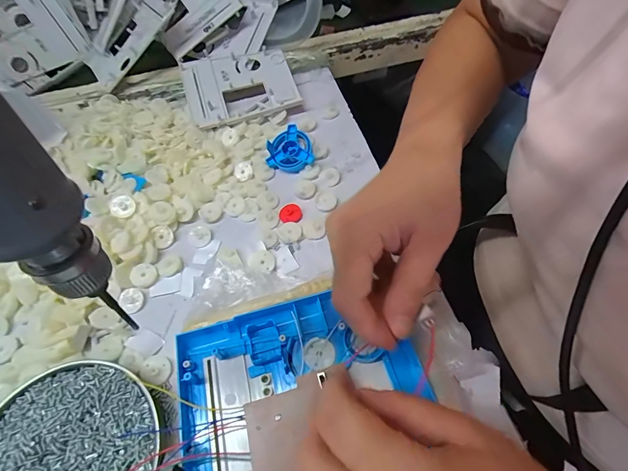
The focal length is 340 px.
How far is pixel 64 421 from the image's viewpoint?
0.239 metres

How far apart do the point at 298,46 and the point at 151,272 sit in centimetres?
38.2

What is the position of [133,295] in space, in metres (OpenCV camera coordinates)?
(-0.166, 0.055, 0.314)

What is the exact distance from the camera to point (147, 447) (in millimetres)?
236

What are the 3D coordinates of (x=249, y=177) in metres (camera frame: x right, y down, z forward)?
(-0.073, -0.065, 0.387)

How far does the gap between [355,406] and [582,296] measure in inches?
6.08

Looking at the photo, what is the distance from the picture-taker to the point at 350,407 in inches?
5.86

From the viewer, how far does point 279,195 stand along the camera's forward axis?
1.231 ft

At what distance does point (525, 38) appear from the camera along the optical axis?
278mm

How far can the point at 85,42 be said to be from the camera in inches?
20.39

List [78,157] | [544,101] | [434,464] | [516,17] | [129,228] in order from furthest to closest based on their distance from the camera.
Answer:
[78,157] > [129,228] > [516,17] > [544,101] > [434,464]

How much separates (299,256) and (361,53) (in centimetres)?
35.9

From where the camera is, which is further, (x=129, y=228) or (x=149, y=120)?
(x=149, y=120)

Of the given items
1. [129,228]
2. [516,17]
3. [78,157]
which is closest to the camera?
[516,17]

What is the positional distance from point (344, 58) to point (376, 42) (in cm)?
5.2

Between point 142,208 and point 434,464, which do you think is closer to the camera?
point 434,464

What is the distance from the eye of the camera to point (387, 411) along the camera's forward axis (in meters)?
0.170

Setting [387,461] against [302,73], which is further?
[302,73]

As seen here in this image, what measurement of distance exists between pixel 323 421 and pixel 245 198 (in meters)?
0.267

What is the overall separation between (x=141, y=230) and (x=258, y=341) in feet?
0.571

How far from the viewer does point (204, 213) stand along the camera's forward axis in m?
0.363

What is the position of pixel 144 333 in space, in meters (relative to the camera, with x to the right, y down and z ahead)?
(-0.147, 0.085, 0.297)

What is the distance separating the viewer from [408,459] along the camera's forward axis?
0.129 meters
